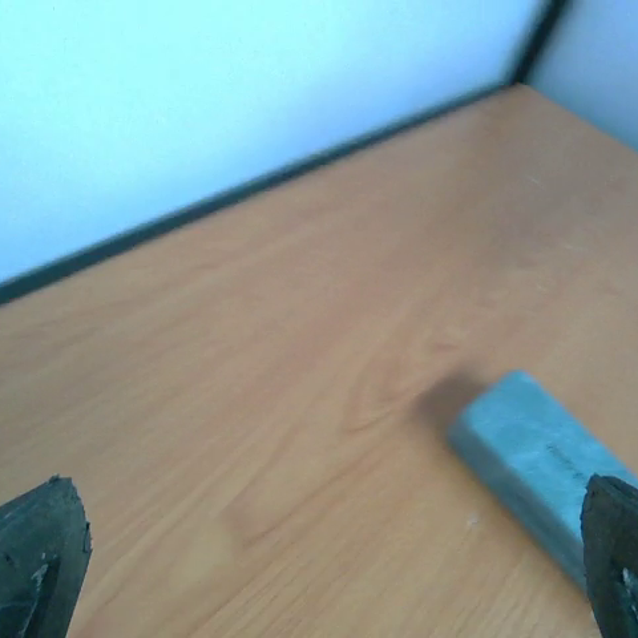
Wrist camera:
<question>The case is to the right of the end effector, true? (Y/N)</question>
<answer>Y</answer>
